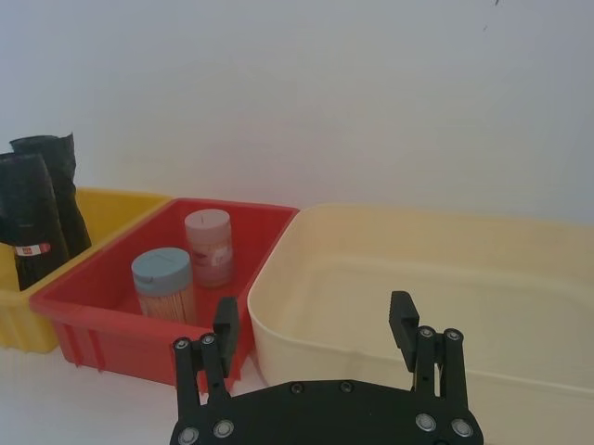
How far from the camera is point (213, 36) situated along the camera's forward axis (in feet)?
1.52

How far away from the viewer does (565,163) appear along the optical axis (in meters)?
0.41

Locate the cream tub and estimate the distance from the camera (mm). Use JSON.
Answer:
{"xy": [418, 269], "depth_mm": 454}

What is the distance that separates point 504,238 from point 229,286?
0.33 m

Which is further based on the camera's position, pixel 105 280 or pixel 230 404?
pixel 105 280

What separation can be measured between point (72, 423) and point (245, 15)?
0.45m

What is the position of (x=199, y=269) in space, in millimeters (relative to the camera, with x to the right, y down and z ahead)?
(-112, 52, 409)

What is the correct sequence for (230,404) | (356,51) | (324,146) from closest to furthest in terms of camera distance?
(230,404)
(356,51)
(324,146)

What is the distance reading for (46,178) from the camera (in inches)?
14.16

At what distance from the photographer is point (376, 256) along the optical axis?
466mm

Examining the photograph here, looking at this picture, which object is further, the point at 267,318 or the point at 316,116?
the point at 316,116

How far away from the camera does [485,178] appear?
1.474 feet

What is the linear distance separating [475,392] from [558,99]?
333mm

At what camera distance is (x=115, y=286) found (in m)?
0.38

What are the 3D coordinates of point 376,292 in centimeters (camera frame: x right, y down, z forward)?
(8.9, 8.0, 41.9)

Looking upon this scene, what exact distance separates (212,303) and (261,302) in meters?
0.10

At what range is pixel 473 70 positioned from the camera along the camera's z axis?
1.299 feet

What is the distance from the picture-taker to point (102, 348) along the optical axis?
30.4cm
